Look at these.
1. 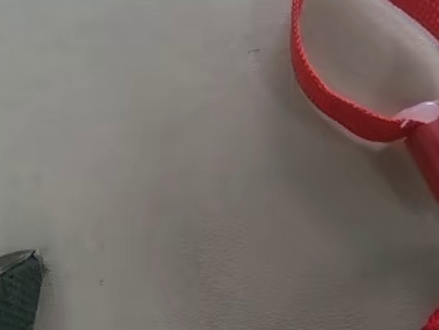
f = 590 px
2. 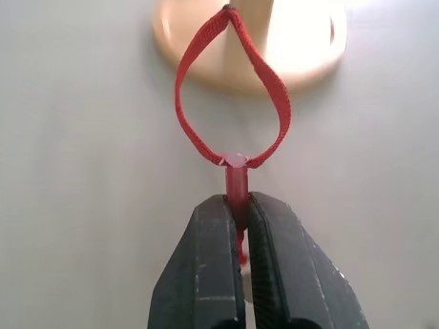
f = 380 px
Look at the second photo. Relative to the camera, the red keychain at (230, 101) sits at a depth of 22.4cm.
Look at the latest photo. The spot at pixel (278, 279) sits 6.5cm from the camera.
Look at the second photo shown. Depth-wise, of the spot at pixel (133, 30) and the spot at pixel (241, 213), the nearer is the spot at pixel (241, 213).
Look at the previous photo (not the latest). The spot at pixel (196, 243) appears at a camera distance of 10.3cm.
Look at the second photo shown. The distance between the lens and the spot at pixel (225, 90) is 22.8cm.
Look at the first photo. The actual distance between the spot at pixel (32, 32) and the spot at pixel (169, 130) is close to 3.6cm.
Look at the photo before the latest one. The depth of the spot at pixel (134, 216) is 10.5cm.
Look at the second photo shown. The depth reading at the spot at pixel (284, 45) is 25.0cm.
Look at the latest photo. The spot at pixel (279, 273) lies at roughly 6.5cm from the camera.
